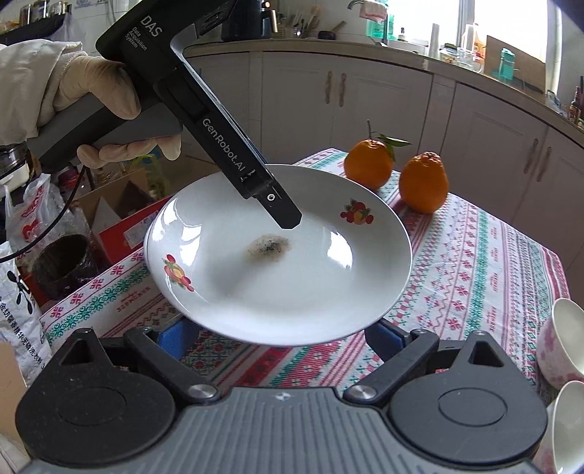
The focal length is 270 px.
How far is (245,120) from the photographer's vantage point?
1283 millimetres

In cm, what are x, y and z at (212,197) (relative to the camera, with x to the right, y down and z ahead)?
(-5.4, -4.1, 20.3)

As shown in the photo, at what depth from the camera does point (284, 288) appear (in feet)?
0.543

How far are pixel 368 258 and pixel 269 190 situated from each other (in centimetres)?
7.9

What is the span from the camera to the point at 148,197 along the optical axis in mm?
849

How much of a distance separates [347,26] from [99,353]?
169.0cm

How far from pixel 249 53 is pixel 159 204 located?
0.866 meters

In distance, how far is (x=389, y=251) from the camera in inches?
6.62

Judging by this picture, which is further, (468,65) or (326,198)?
(468,65)

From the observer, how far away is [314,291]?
0.162 metres

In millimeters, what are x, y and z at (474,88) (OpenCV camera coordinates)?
(657, -556, 631)

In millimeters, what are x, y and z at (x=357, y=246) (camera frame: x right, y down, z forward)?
(53, -3, 189)

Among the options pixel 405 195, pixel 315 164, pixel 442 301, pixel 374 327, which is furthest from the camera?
pixel 315 164

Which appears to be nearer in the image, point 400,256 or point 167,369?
point 167,369

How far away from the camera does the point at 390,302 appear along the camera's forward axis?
0.127 m

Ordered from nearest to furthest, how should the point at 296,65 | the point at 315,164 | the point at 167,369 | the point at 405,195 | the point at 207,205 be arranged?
the point at 167,369 < the point at 207,205 < the point at 405,195 < the point at 315,164 < the point at 296,65

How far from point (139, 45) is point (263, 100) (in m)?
1.212

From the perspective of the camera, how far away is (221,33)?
104.0 cm

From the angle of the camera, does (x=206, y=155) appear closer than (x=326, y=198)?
No

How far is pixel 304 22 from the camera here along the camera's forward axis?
115.3 cm

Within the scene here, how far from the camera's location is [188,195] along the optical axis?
0.191m

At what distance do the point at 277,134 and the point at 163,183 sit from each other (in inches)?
23.36

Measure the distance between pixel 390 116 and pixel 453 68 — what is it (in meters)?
0.330
